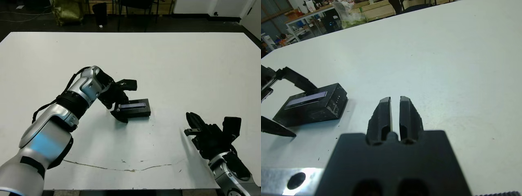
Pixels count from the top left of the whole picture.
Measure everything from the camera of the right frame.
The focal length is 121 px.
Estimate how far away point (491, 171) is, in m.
0.109
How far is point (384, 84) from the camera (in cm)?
23.3
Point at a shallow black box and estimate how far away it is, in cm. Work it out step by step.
Pixel: (310, 112)
Edge pixels: (274, 116), (347, 98)
Size in the image = sqrt((347 - 274)**2 + (116 - 98)**2) = 75 px
Actual size ~ 12.3 cm
Distance = focal length * actual size / size in the image = 121 * 12.3 / 75 = 19.8 cm
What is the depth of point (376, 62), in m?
0.298
